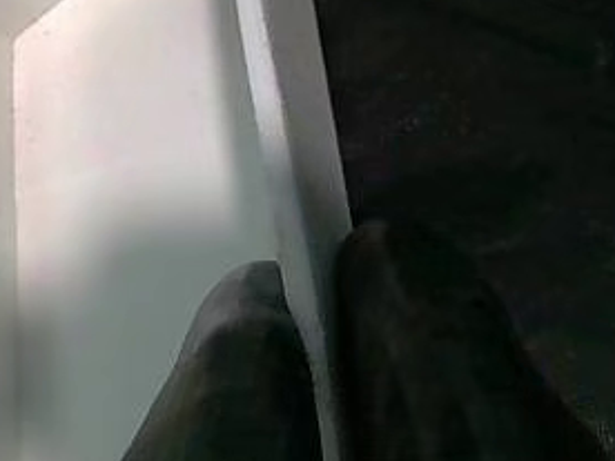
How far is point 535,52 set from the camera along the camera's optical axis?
0.392 feet

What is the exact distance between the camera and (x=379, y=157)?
0.425ft

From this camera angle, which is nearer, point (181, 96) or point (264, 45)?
point (264, 45)

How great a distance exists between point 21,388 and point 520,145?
7.8 centimetres

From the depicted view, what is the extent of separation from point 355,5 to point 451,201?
0.037m

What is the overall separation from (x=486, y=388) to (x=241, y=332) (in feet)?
0.069

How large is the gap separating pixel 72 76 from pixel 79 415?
2.23 inches

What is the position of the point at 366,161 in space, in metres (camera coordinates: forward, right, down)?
(0.131, 0.008, -0.010)

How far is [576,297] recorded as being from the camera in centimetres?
10.8

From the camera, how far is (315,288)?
0.086 metres

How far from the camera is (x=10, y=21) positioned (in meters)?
0.156

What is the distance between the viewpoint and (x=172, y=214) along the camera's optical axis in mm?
129

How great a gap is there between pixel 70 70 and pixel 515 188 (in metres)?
0.077

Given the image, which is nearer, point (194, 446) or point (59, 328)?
point (194, 446)

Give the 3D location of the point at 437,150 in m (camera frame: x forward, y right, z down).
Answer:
(0.123, 0.017, -0.011)

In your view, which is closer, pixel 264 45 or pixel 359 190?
pixel 264 45

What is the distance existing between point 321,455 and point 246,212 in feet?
0.177

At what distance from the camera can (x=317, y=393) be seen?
0.257 ft

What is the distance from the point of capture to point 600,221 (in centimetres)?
11.0

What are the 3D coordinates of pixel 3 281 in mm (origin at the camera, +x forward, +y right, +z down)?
(136, -47, 8)

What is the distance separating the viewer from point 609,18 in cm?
11.8
